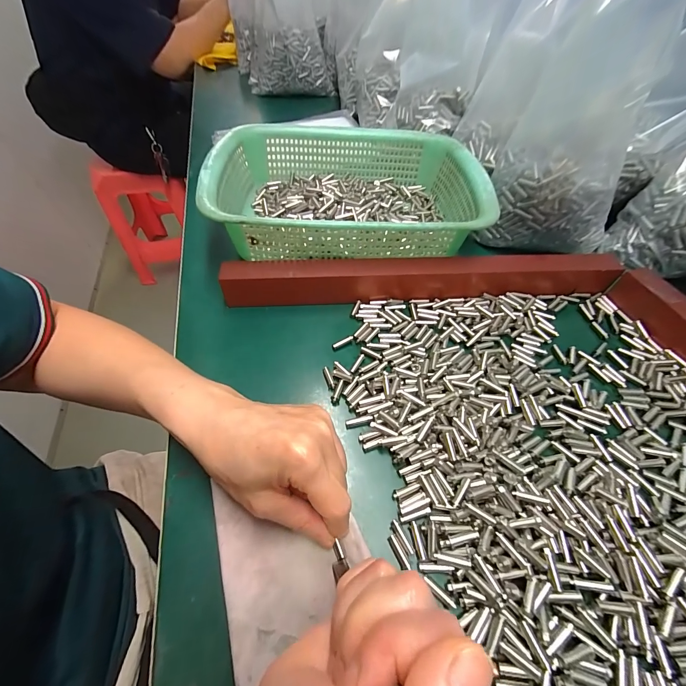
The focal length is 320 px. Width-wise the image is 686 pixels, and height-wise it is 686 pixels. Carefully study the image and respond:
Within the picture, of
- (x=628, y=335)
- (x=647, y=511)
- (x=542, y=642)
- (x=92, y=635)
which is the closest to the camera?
(x=542, y=642)

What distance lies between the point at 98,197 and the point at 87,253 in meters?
0.271

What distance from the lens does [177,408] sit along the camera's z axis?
200 millimetres

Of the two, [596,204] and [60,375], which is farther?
[596,204]

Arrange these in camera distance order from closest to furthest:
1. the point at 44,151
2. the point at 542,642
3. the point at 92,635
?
1. the point at 542,642
2. the point at 92,635
3. the point at 44,151

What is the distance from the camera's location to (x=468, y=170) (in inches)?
14.44

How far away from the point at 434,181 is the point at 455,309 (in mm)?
218

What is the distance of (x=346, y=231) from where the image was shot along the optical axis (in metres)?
0.303

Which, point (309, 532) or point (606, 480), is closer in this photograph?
point (309, 532)

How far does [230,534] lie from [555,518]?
8.22 inches

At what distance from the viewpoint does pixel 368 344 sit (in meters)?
0.295

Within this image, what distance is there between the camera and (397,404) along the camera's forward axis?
0.250 m

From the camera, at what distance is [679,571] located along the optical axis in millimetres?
186

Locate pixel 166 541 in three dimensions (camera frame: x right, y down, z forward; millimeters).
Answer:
(-111, 125, 200)

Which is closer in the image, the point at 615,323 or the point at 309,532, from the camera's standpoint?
the point at 309,532

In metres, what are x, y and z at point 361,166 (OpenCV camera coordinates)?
(0.026, -0.246, 0.445)

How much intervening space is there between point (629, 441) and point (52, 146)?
5.357 feet

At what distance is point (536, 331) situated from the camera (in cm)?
31.0

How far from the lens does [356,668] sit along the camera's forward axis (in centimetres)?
10.3

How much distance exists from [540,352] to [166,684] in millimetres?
346

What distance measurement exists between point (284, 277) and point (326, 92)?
64.1 cm

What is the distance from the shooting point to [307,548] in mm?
199

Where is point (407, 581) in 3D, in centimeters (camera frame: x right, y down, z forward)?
(2.5, 9.3, 12.4)
